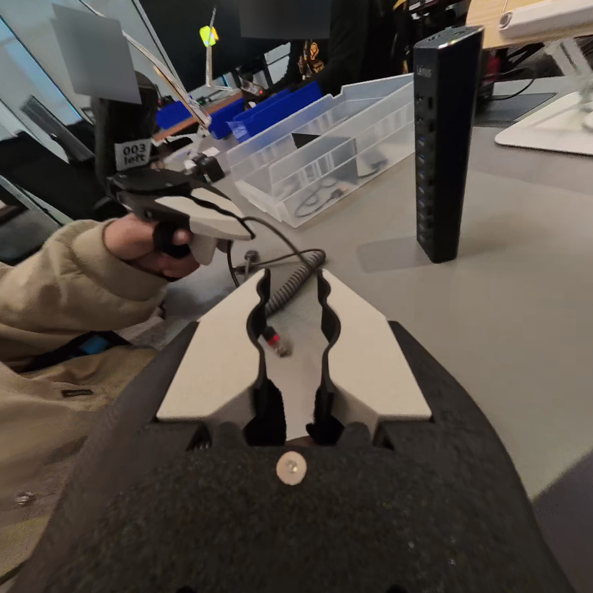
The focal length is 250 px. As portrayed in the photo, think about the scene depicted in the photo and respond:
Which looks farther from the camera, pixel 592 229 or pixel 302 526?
pixel 592 229

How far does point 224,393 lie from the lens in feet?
0.224

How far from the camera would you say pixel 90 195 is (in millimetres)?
1144

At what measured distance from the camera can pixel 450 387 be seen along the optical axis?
0.228ft

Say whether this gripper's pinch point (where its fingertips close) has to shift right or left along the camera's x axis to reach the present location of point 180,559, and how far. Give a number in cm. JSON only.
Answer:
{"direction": "left", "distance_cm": 1.7}

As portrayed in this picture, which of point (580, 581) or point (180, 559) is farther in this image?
point (580, 581)

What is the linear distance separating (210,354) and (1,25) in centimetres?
577.3

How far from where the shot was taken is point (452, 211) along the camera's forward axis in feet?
0.692

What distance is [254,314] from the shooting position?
98mm

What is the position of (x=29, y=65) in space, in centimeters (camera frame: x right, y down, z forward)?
(-354.8, -307.9, 331.0)

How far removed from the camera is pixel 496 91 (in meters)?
0.475

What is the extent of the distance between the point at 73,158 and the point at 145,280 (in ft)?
6.247

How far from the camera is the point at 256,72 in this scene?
316.8 cm

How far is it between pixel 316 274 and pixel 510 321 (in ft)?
0.611

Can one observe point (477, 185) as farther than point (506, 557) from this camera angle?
Yes

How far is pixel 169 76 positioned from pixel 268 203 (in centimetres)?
96.7

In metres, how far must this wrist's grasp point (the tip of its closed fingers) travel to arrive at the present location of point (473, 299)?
0.164

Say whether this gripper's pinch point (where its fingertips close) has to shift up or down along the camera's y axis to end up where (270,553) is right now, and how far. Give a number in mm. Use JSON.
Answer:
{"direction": "down", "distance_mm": 56}

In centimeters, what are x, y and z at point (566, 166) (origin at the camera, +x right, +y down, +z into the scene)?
(30.1, -14.4, 27.7)

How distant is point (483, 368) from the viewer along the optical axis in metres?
0.175

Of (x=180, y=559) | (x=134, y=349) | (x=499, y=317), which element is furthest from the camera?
(x=134, y=349)

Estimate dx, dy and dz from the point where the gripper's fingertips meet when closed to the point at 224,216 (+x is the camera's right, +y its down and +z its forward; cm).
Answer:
(-6.7, -6.1, 8.2)

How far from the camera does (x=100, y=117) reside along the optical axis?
21.3 cm

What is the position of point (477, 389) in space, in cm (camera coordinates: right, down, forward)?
(12.2, 6.3, 16.8)

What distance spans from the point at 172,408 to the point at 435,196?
0.231 metres

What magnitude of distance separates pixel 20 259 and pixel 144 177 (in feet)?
3.678

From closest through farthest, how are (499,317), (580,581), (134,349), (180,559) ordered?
(180,559) < (580,581) < (499,317) < (134,349)
